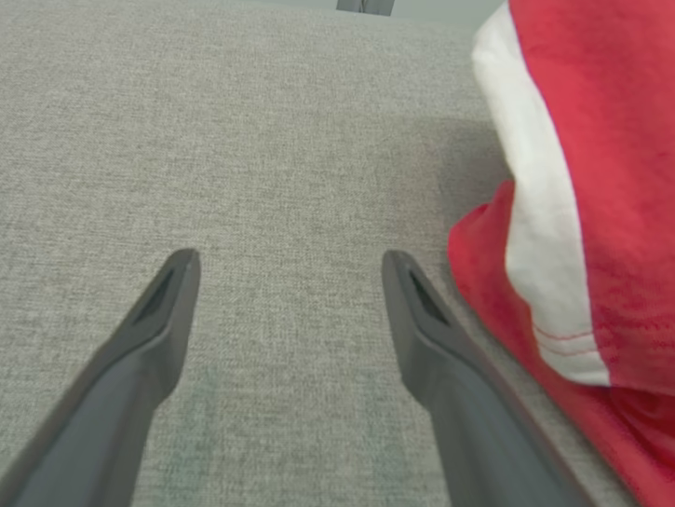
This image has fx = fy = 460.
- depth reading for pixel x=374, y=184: 191 millimetres.
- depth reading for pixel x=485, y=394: 71 millimetres.
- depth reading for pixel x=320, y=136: 206 millimetres.
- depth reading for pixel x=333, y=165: 195 millimetres.
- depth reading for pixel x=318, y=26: 297 millimetres.
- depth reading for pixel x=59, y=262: 139 millimetres.
